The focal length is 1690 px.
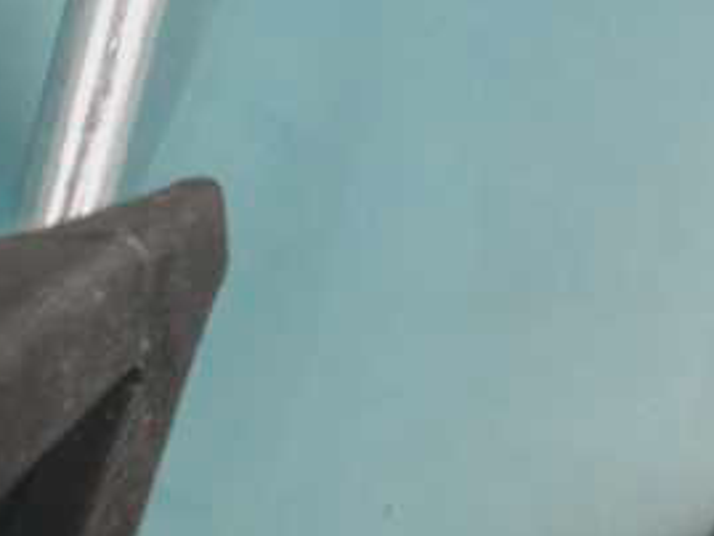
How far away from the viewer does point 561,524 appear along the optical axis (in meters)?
0.23

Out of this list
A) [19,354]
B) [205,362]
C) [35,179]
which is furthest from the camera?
[205,362]

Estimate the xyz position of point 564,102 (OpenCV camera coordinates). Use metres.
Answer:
(0.030, -0.024, 0.244)

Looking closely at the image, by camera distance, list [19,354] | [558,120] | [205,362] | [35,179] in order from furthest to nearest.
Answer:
[558,120] → [205,362] → [35,179] → [19,354]

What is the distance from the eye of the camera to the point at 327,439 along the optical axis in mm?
221

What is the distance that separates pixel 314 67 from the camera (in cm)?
23.3

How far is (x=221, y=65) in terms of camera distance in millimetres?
229

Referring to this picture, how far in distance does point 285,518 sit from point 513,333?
41 mm

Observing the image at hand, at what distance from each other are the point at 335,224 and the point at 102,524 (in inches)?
3.78

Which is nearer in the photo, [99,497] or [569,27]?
[99,497]

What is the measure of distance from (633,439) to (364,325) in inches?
1.61

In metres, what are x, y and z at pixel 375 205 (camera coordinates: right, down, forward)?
(0.003, -0.008, 0.231)

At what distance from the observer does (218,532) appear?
214 mm

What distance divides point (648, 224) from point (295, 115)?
0.05m

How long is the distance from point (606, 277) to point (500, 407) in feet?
0.08

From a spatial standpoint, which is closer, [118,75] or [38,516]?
[38,516]

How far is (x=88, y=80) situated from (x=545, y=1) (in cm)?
8.0

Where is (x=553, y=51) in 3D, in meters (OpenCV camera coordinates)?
(0.029, -0.032, 0.246)

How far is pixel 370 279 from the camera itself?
0.748ft

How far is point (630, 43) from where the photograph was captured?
250 mm

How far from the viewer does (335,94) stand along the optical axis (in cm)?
23.3

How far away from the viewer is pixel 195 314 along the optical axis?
160 millimetres

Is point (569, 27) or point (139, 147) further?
point (569, 27)
